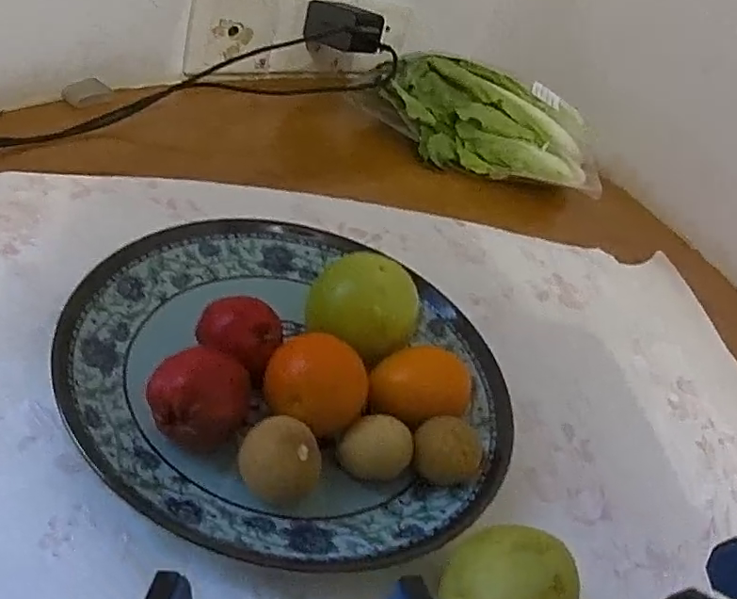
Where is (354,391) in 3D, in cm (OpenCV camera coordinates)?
(-0.5, 3.0, 19.0)

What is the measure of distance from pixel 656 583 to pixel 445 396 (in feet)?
0.42

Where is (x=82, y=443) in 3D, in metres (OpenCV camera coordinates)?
(-0.084, 0.040, 0.151)

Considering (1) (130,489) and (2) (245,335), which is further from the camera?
(2) (245,335)

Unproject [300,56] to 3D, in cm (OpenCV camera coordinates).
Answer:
(-5.8, -24.7, 54.2)

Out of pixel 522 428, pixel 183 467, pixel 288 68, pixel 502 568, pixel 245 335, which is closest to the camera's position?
pixel 502 568

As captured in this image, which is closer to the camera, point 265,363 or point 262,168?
point 265,363

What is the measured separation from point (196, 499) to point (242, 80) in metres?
0.44

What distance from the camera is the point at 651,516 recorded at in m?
0.23

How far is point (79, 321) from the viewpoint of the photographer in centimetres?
19.3

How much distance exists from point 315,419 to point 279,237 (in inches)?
4.60

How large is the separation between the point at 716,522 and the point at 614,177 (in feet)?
1.62

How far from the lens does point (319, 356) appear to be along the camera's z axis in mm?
186

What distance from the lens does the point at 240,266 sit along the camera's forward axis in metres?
0.26

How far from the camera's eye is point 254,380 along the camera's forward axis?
0.633ft

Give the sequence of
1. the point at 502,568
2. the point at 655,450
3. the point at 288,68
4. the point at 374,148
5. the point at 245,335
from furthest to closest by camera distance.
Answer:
the point at 288,68 > the point at 374,148 > the point at 655,450 > the point at 245,335 > the point at 502,568

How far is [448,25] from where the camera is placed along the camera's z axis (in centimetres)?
66.4

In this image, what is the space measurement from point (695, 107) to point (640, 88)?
0.225 ft

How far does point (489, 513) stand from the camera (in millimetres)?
205

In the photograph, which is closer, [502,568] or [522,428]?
[502,568]

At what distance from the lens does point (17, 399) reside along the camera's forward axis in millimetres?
176

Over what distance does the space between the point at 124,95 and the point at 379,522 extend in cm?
40.0

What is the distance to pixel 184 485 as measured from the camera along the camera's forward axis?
165 millimetres
